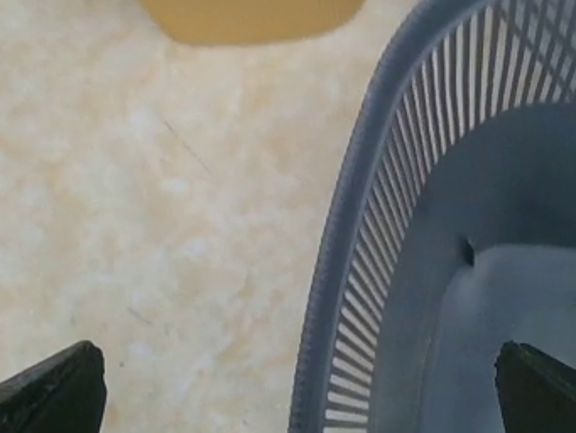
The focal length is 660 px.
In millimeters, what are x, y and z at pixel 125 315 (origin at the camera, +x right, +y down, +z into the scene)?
(-128, 78, 525)

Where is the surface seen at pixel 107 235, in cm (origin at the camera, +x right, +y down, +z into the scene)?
(-14.8, 1.7, 55.0)

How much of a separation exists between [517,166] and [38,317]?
0.390 meters

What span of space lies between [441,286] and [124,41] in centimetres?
35.8

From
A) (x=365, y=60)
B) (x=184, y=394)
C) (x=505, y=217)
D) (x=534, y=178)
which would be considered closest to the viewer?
(x=534, y=178)

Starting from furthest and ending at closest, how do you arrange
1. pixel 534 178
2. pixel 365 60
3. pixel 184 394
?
pixel 365 60, pixel 184 394, pixel 534 178

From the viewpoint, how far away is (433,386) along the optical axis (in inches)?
18.03

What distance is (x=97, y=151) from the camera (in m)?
0.578

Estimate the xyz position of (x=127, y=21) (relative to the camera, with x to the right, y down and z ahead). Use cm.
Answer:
(-14.4, -17.5, 61.5)

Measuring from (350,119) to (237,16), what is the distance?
0.396ft

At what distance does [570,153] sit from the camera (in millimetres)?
342

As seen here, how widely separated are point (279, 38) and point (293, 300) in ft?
0.731

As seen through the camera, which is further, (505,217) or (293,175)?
(293,175)

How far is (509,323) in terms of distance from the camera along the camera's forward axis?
460 mm

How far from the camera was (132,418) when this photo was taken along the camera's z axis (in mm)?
497

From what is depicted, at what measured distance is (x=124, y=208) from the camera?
21.84 inches

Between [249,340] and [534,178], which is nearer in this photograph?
[534,178]

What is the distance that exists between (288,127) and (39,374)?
442 millimetres

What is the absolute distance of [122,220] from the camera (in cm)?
55.2

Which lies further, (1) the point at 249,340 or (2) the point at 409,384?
(1) the point at 249,340

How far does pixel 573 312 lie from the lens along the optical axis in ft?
1.486

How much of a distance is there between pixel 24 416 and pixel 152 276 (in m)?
0.429

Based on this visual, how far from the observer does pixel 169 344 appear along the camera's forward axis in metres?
0.510
